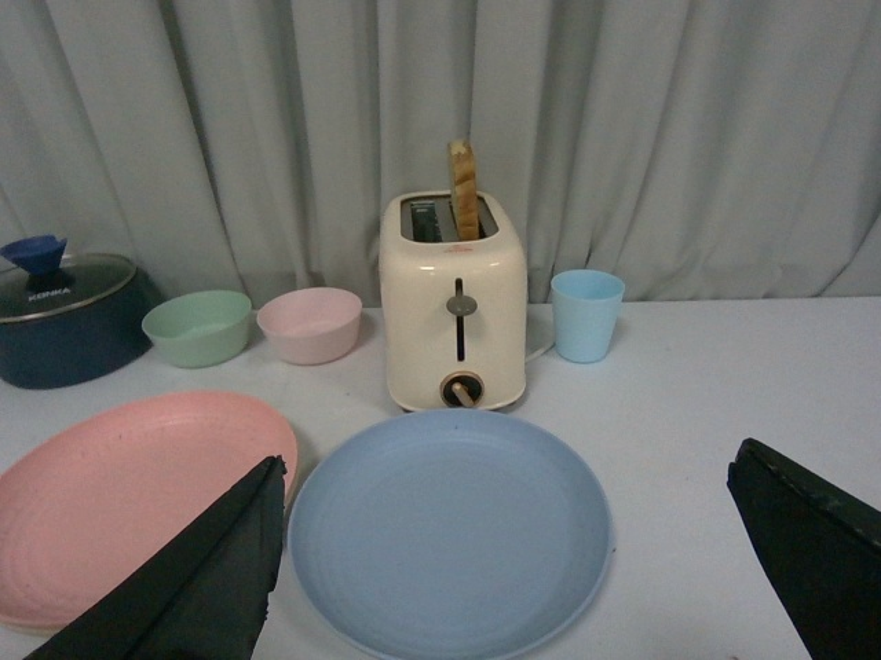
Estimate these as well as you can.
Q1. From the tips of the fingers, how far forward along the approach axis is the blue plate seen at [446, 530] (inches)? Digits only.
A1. 7.9

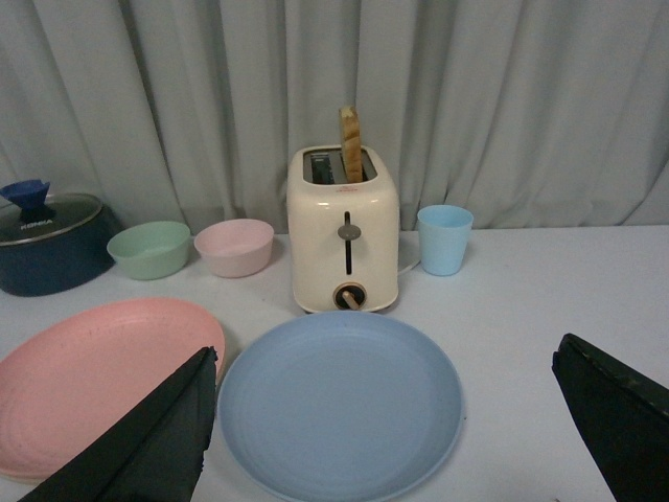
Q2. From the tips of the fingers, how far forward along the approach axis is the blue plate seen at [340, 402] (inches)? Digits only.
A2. 7.9

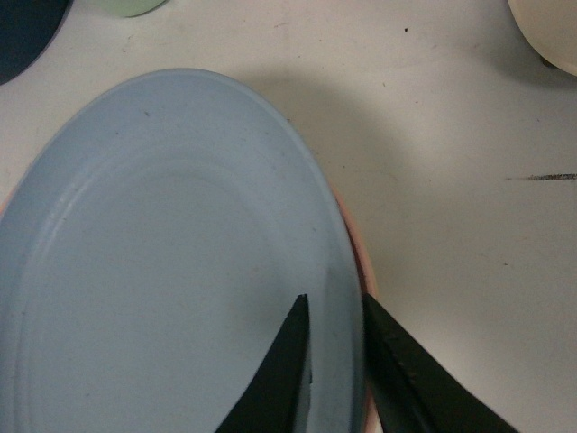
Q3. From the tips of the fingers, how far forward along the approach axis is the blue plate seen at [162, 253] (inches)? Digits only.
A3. 2.2

